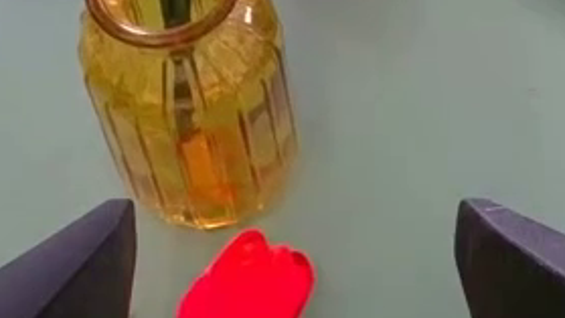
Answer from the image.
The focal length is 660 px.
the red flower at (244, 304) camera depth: 21.5 cm
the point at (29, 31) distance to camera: 26.8 cm
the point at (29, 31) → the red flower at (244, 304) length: 14.7 cm
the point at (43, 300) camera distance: 7.0 cm
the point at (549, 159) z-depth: 25.4 cm
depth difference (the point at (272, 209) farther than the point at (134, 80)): 8.2 cm
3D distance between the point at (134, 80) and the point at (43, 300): 10.0 cm
